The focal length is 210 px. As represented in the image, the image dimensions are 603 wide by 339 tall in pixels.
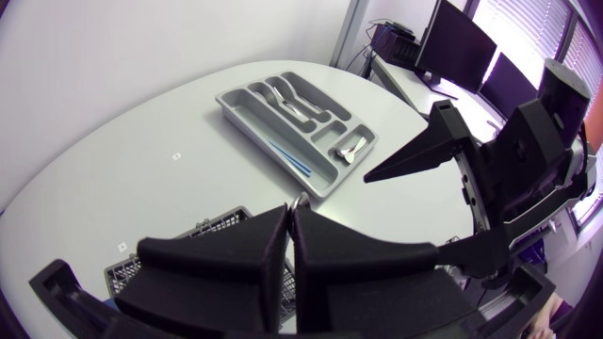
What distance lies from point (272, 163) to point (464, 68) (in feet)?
4.404

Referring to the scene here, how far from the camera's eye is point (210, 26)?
0.555 m

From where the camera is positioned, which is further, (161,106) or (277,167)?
(161,106)

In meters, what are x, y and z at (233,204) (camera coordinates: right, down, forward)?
(-0.112, 0.096, 0.384)

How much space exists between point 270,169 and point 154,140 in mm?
296

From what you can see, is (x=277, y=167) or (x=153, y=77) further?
(x=153, y=77)

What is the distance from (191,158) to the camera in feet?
1.413

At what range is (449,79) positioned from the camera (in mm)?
1011

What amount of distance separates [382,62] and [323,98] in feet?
2.581

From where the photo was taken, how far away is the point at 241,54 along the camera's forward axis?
0.739m

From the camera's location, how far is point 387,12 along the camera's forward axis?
3.954 ft

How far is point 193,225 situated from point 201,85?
1.501ft

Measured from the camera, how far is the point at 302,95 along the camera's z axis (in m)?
0.657

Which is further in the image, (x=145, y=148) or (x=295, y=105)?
(x=295, y=105)

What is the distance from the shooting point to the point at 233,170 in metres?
0.434

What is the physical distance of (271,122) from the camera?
522mm

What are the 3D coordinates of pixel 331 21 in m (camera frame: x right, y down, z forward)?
(0.216, -0.742, 1.018)

